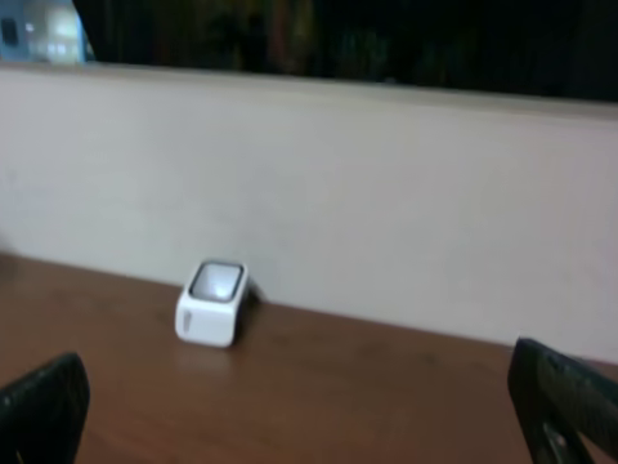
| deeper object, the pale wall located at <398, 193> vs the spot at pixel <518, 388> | The pale wall located at <398, 193>. |
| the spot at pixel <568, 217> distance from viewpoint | 62.2 cm. |
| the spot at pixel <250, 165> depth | 67.3 cm. |
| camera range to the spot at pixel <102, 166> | 72.0 cm. |
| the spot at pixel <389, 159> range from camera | 63.7 cm. |
